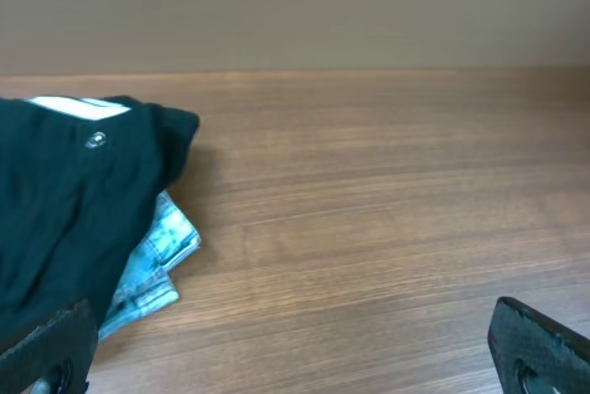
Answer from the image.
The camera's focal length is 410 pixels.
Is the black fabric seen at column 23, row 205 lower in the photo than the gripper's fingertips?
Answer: No.
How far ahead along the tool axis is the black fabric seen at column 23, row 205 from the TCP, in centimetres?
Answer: It's 20.3 centimetres.
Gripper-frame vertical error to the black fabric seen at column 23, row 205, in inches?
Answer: You'd move 3.6 inches down.
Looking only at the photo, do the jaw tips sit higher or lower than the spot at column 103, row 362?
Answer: The jaw tips are higher in the photo.
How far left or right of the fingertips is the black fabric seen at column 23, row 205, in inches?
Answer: Around 8.4 inches to the left.
